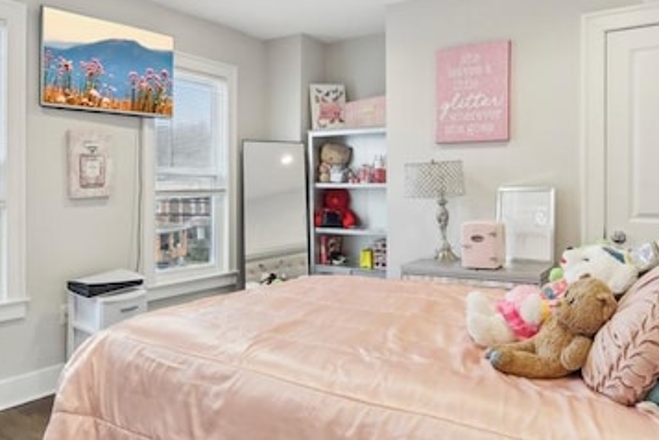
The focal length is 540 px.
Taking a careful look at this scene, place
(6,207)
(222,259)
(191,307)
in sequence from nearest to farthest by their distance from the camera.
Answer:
(191,307) → (6,207) → (222,259)

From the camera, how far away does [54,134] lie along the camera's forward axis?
9.94 ft

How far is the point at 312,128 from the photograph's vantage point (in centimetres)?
474

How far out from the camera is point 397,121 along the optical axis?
13.0 feet

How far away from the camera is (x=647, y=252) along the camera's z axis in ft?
5.36

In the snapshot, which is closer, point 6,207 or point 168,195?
point 6,207

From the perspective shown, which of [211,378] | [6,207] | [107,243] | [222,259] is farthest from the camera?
[222,259]

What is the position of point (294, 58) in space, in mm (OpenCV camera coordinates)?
(-326, -1423, 4644)

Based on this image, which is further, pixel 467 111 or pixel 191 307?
pixel 467 111

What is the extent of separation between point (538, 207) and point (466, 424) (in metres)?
2.53

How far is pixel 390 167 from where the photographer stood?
13.2 ft

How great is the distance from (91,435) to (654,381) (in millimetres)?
1526

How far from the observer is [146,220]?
11.9 feet

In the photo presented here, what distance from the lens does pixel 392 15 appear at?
3.92m

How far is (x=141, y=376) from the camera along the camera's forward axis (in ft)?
5.23

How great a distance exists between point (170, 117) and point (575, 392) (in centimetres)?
313

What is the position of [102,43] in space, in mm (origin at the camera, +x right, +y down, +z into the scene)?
(-1455, -1128, 3212)

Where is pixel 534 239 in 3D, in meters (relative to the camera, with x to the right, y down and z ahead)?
(1.21, 0.11, 3.49)

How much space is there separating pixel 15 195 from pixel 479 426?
2695 mm

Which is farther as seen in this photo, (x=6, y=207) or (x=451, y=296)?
(x=6, y=207)

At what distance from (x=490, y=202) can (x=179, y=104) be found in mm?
2333

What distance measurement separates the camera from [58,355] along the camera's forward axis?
3.15m

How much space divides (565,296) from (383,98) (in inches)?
123
